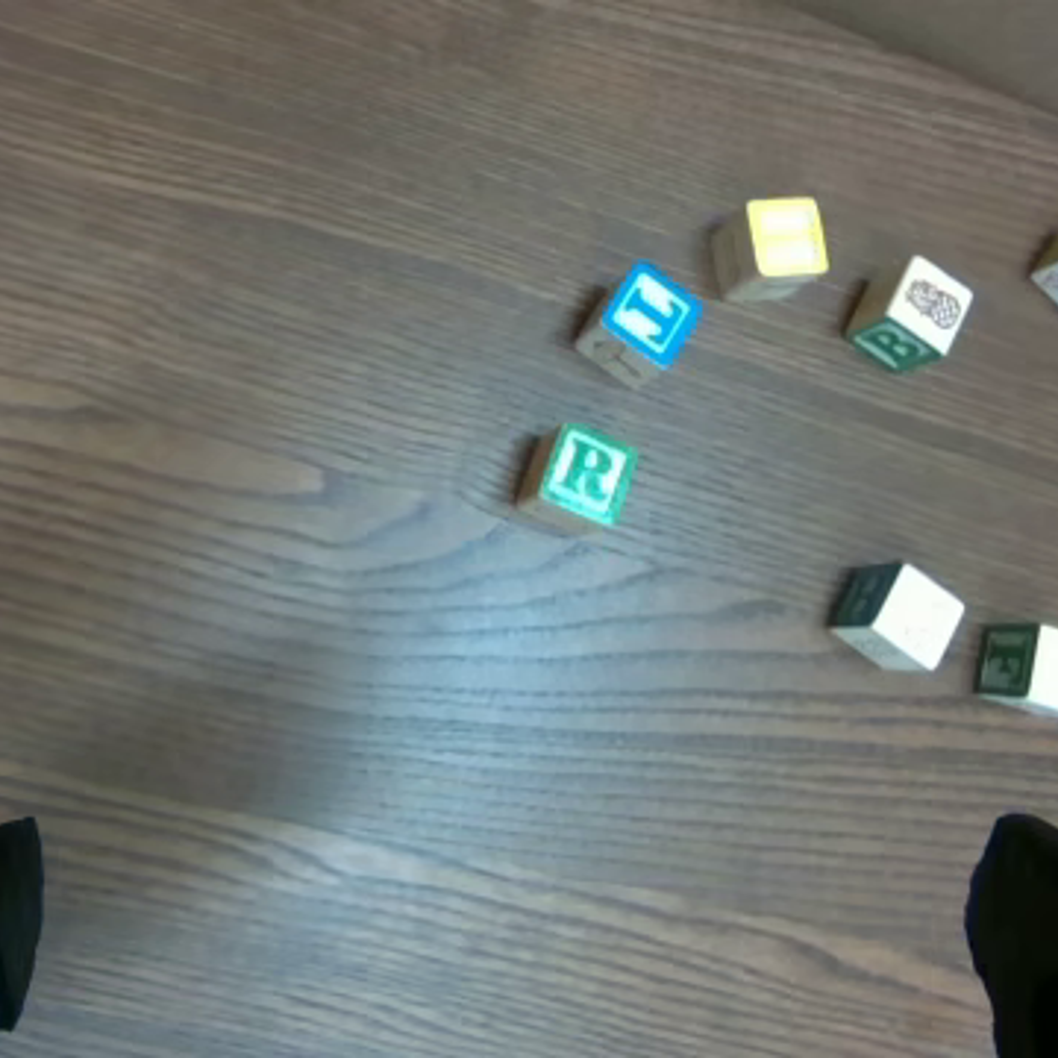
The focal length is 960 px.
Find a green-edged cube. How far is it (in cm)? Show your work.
Pixel: (583, 465)
Edges: (529, 464), (623, 495)
Size in pixels = √((623 − 529)² + (495 − 464)²) = 99 px
Actual size ≈ 3.5 cm
Distance from the camera = focal length × actual size ÷ size in pixels = 960 × 3.5 ÷ 99 = 33.9 cm
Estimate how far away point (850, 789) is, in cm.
37.5
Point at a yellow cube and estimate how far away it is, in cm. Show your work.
Pixel: (771, 236)
Edges: (712, 254), (823, 244)
Size in pixels = √((823 − 712)² + (254 − 244)²) = 111 px
Actual size ≈ 4.2 cm
Distance from the camera = focal length × actual size ÷ size in pixels = 960 × 4.2 ÷ 111 = 36.3 cm
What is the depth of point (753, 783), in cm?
36.7
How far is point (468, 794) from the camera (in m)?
0.343
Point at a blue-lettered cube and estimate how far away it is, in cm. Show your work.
Pixel: (633, 336)
Edges: (610, 370), (675, 283)
Size in pixels = √((675 − 610)² + (370 − 283)²) = 109 px
Actual size ≈ 3.9 cm
Distance from the camera = focal length × actual size ÷ size in pixels = 960 × 3.9 ÷ 109 = 34.3 cm
